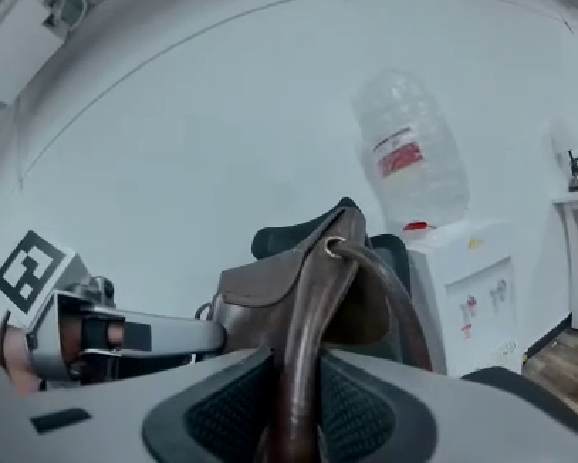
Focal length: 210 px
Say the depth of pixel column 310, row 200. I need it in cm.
about 78.6 cm

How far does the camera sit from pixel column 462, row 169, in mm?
about 505 mm

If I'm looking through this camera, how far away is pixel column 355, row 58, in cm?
about 77.9 cm

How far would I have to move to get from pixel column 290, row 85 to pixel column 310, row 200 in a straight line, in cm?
about 50.0 cm

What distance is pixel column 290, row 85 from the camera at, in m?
about 0.805 m

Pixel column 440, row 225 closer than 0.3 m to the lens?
nope

